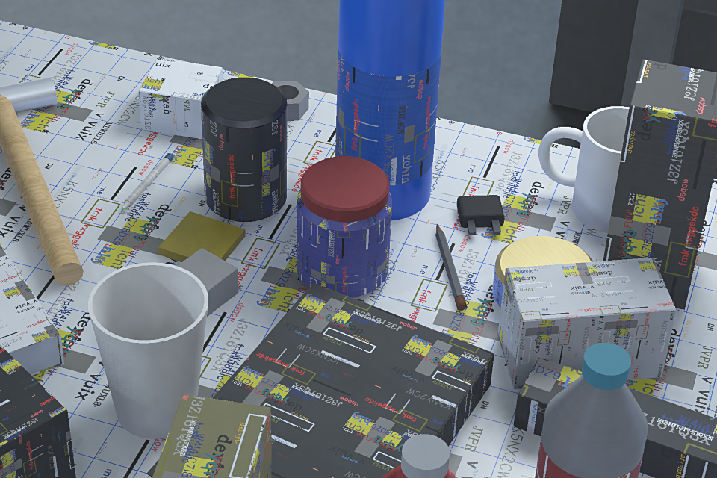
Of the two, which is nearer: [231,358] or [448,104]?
[231,358]

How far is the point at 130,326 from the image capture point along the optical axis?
121.0cm

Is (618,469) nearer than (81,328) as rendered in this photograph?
Yes

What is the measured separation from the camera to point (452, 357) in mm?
1232

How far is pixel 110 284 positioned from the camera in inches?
46.41

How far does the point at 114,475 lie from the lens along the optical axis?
3.859 feet

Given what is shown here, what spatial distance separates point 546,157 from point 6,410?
554 millimetres

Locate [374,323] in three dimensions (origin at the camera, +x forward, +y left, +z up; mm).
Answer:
(1259, -13, -67)

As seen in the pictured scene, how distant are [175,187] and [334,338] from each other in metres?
0.277

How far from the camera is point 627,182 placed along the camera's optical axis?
1270mm

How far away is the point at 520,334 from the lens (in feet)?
4.006

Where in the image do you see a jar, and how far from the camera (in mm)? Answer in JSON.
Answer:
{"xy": [343, 225], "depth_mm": 1278}

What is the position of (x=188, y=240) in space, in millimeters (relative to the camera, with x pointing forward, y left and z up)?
(1372, 147, -1)

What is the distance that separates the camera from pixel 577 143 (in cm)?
301.6

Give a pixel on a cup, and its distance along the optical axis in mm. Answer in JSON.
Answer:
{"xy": [149, 364], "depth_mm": 1140}

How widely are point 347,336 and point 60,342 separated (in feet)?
0.743

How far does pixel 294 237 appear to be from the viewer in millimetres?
1392

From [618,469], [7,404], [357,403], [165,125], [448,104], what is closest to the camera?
[618,469]

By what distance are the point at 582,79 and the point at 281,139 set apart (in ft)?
5.800
